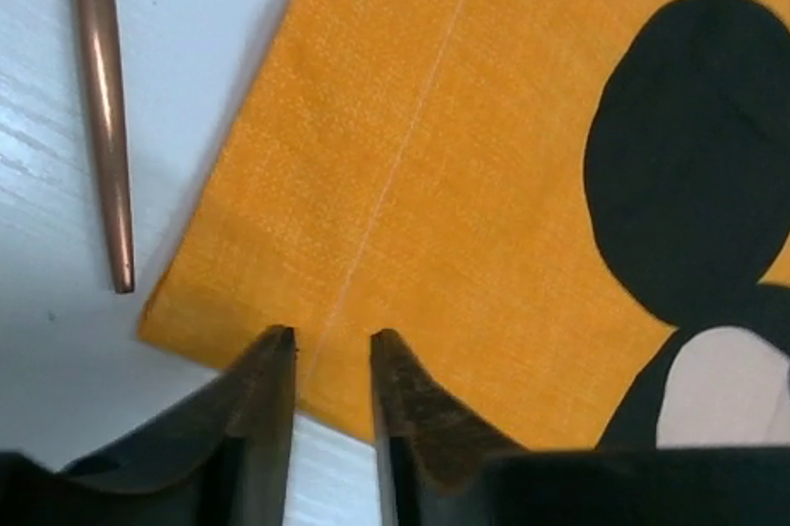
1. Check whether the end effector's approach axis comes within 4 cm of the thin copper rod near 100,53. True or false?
False
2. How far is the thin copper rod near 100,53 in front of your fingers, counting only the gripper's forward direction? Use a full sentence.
Along where the gripper points, the separation between its tips and the thin copper rod near 100,53 is 4.9 cm.
